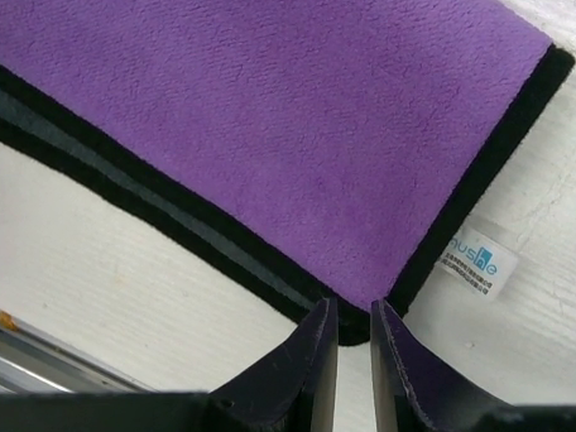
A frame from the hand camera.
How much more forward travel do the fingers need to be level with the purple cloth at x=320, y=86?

0.089 meters more.

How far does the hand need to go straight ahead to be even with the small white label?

Roughly 0.045 meters.

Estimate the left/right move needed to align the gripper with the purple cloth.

From here, 0.013 meters left.

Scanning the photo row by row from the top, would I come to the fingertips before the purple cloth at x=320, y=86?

No.

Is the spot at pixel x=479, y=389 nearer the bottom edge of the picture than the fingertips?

Yes.

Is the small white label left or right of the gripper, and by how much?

Just about 0.048 meters right.

